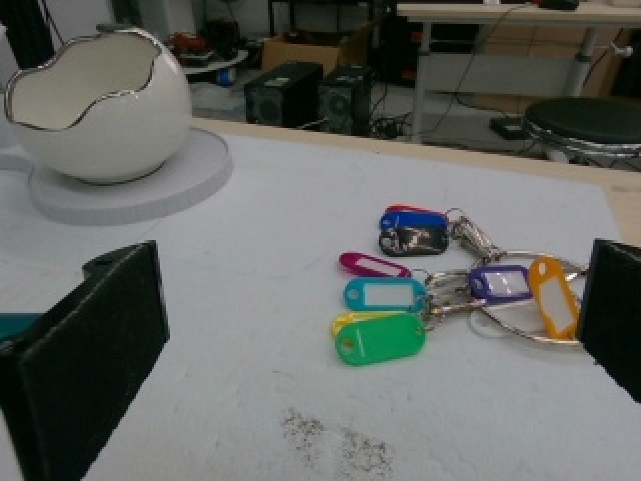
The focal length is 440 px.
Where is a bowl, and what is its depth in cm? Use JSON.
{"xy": [95, 107], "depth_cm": 28.6}
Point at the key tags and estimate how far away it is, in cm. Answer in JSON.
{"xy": [393, 295], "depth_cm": 25.0}
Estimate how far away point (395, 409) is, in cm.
19.8
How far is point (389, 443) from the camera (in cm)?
18.4
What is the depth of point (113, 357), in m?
0.071
